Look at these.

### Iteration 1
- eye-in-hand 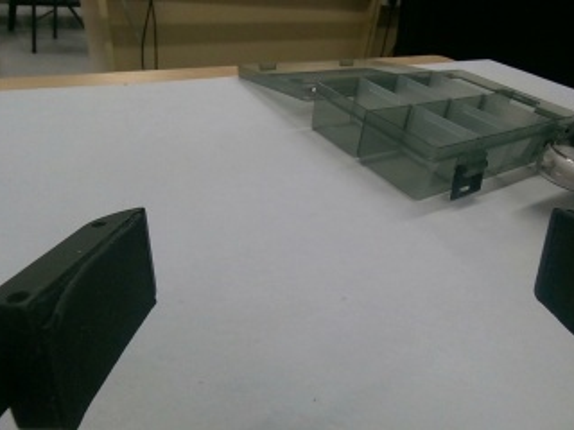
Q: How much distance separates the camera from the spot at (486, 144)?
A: 257 millimetres
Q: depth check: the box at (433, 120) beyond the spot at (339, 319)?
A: yes

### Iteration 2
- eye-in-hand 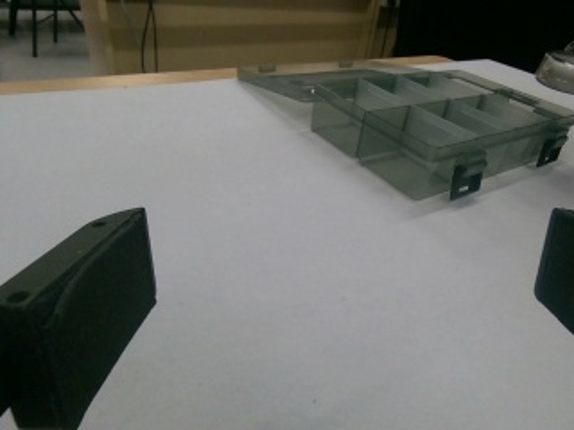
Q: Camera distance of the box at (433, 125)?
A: 280 millimetres
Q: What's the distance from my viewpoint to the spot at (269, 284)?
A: 187 millimetres

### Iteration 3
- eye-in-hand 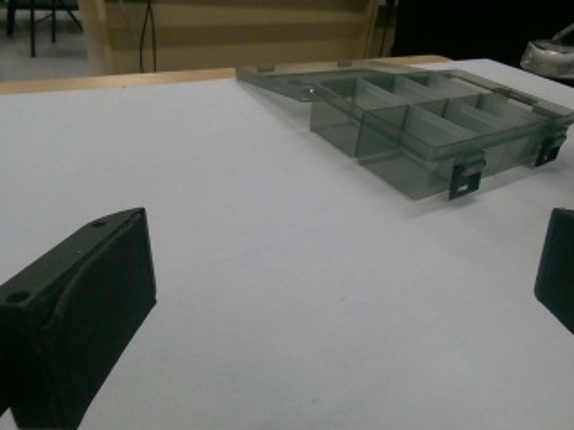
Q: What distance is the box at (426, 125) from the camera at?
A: 286 millimetres
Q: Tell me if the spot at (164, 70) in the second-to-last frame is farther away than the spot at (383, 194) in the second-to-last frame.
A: yes
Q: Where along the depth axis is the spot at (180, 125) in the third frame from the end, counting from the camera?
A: 316 millimetres
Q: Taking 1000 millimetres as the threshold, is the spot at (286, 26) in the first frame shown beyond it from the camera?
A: yes
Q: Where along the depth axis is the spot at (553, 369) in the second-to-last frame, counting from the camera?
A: 159 millimetres
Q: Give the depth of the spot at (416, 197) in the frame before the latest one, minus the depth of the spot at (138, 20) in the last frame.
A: -1096 millimetres
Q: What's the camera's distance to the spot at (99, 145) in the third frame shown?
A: 280 millimetres
